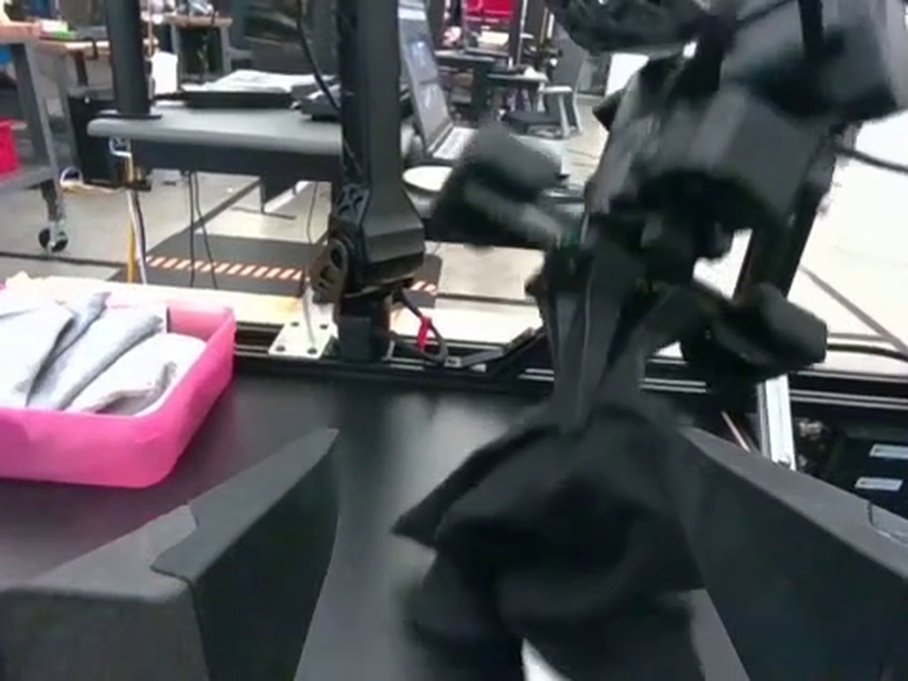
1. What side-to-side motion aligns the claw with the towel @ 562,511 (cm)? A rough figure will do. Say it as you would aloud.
right four centimetres
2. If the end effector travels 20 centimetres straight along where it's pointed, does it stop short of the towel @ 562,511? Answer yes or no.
no
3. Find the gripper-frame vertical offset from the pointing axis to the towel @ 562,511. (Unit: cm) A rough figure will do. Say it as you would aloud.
down eleven centimetres
